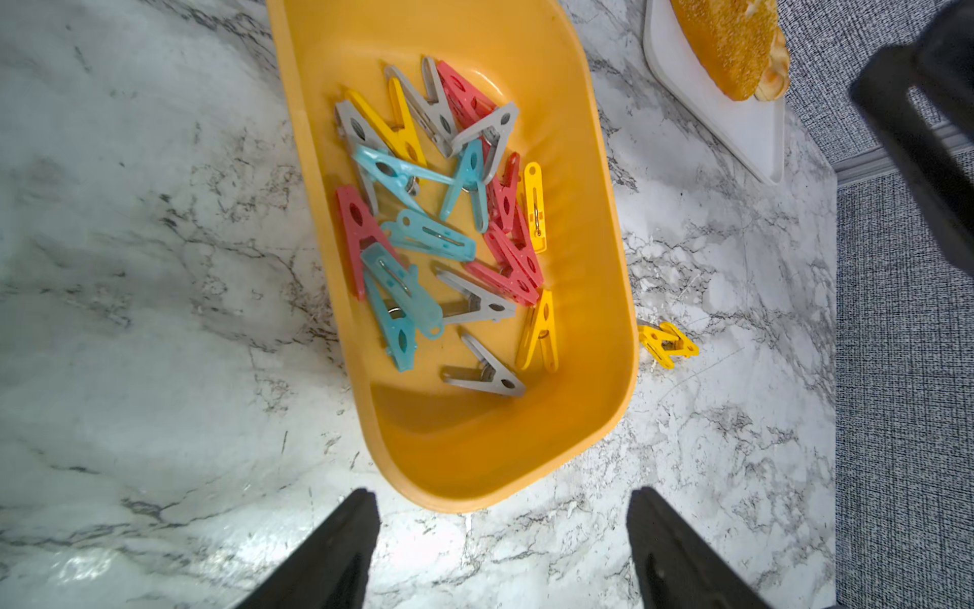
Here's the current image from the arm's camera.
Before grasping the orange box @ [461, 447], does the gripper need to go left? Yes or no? Yes
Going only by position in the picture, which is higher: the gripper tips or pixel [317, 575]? The gripper tips are higher in the picture.
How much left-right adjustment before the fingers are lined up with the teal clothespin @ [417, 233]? Something like 1.6 inches left.
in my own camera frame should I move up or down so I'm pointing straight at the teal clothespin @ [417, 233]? Go up to aim at the teal clothespin @ [417, 233].
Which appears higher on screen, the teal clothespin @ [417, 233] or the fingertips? In the photo, the teal clothespin @ [417, 233] appears higher than the fingertips.
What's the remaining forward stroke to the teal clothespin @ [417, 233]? Still 4.5 inches.
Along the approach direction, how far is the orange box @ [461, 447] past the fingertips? Close to 2.9 inches.
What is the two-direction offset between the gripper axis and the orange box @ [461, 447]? The sideways and vertical offset from the gripper's axis to the orange box @ [461, 447] is 0.7 inches left and 2.4 inches down.
